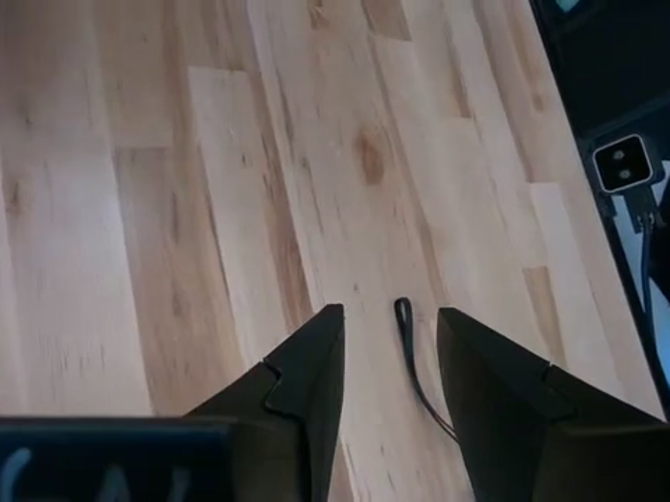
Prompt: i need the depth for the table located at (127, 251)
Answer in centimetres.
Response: 21.4

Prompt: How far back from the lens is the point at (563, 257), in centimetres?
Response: 37.1

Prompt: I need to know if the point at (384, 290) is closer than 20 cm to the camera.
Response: No

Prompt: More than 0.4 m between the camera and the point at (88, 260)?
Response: No

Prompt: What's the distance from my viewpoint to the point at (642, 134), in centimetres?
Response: 38.4

